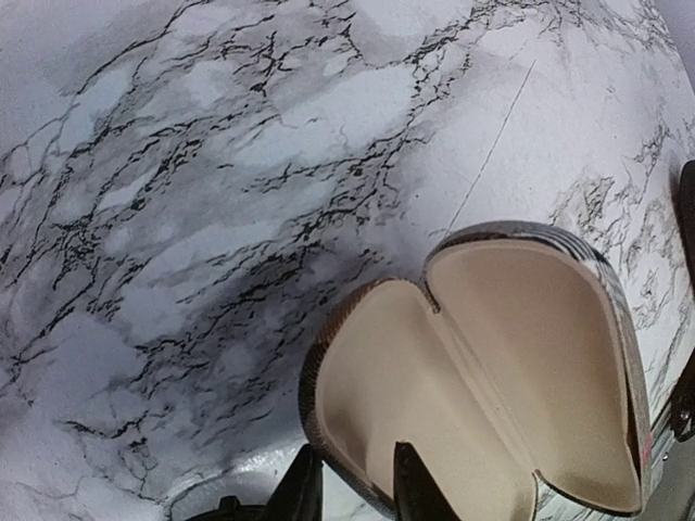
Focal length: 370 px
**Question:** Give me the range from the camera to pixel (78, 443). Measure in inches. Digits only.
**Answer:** 4

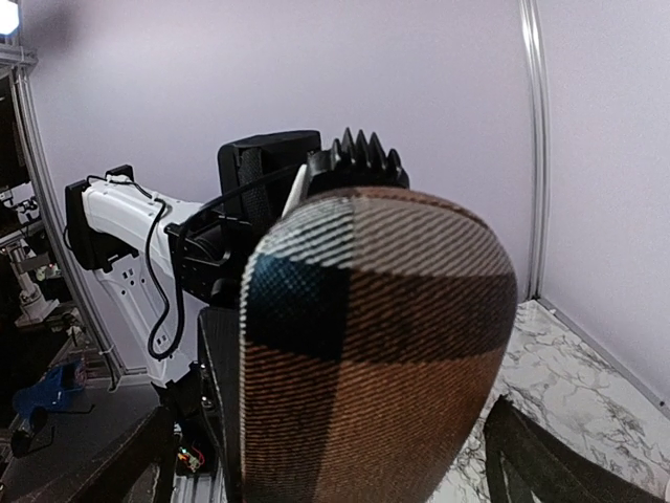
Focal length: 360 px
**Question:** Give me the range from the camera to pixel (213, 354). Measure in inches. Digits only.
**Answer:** 5

